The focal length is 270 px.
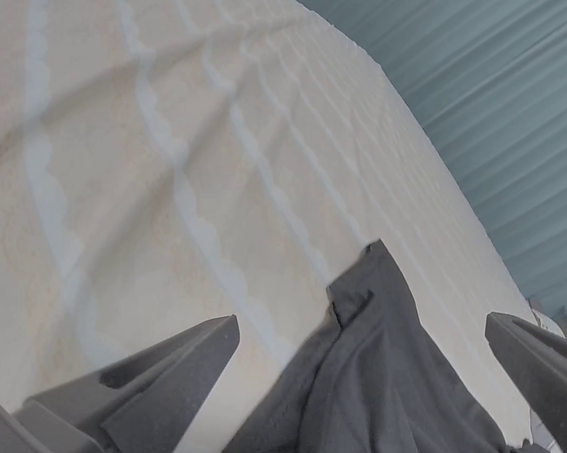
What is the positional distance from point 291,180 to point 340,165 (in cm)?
10.0

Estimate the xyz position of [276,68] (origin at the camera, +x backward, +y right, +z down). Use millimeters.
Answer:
(-321, -17, -203)

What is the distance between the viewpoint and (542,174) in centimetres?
98.6

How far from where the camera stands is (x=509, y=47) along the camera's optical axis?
2.902 feet

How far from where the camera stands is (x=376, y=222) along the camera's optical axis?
0.313 metres

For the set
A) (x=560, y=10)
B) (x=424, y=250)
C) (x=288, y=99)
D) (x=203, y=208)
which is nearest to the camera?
(x=203, y=208)

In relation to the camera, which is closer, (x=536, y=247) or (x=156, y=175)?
(x=156, y=175)

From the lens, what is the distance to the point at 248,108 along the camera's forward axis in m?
0.243

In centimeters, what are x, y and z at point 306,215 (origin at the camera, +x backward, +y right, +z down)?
(-23.5, 1.9, -0.9)

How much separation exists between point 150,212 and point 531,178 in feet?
5.436

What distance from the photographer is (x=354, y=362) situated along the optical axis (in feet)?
0.586

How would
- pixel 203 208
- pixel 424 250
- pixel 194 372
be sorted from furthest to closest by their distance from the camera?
pixel 424 250 > pixel 203 208 > pixel 194 372

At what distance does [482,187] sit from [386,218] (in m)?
1.315

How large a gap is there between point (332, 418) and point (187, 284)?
11.3cm

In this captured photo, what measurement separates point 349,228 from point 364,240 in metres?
0.023

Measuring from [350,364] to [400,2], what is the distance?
1825 mm

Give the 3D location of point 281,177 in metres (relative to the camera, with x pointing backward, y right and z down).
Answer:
(-0.235, -0.002, -0.042)

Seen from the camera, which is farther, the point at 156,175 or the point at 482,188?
the point at 482,188

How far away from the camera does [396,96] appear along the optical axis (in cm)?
95.8

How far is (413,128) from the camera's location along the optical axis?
89.6 cm

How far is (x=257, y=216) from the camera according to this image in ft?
0.653

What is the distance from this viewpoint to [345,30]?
1420 millimetres

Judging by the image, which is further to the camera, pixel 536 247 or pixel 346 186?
pixel 536 247
